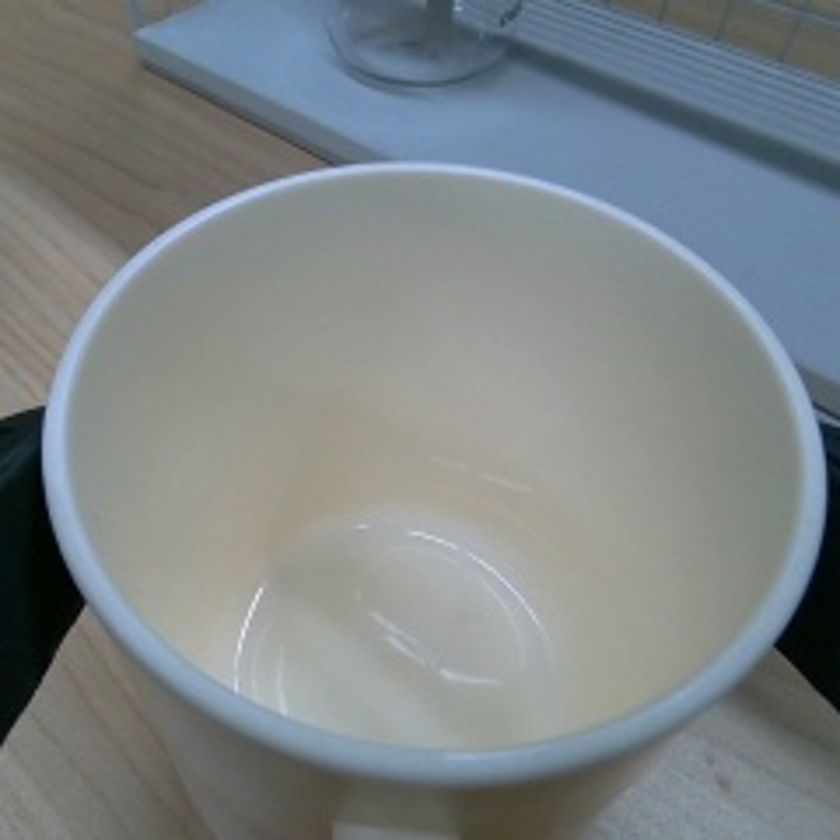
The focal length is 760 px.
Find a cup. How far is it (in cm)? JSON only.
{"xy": [432, 435], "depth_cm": 14.0}
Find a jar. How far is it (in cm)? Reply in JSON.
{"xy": [414, 40], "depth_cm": 25.6}
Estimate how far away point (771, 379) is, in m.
0.080
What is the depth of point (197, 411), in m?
0.106
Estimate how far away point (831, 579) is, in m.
0.078
